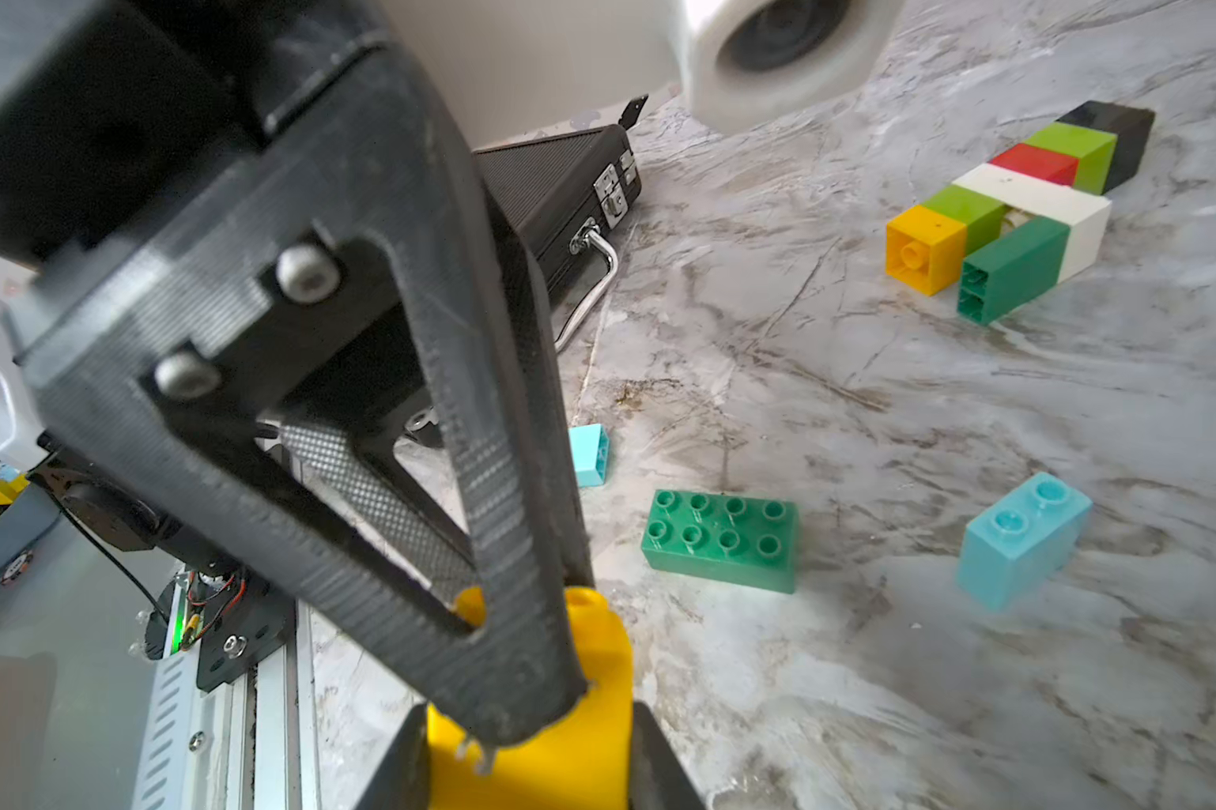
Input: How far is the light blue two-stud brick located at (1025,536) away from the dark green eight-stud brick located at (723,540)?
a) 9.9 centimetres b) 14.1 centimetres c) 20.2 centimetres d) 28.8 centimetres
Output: a)
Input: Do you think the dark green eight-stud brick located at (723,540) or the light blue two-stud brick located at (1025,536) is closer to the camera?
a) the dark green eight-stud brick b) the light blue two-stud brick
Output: b)
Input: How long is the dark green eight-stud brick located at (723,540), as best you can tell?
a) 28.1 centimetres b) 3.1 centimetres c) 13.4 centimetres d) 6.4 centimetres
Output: d)
